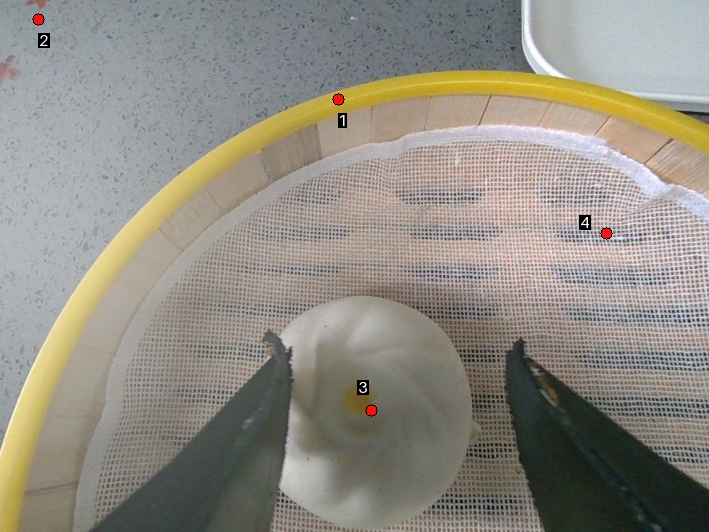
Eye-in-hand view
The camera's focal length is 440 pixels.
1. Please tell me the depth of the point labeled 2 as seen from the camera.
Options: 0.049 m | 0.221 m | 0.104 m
0.221 m
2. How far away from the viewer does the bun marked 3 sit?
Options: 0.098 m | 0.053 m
0.098 m
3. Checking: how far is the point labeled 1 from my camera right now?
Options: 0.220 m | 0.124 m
0.124 m
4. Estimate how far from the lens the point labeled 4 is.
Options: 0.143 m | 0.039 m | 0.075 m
0.143 m
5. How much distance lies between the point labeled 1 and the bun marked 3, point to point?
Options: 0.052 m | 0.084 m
0.084 m
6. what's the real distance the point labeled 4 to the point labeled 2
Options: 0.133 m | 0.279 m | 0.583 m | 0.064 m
0.279 m
